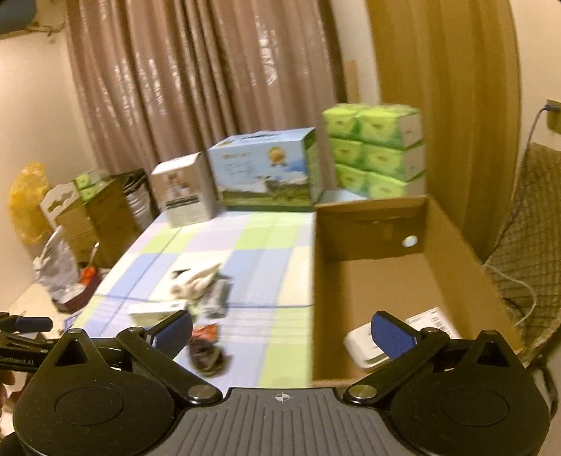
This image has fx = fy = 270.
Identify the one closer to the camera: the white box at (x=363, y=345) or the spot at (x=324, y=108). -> The white box at (x=363, y=345)
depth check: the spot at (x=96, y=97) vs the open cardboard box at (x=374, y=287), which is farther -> The spot at (x=96, y=97)
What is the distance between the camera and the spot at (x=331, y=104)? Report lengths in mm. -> 1434 millimeters
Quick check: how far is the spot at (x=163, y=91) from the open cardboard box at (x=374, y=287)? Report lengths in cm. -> 168.2 centimeters
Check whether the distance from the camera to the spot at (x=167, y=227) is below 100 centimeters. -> Yes
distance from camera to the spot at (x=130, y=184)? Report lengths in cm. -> 156.3 centimeters
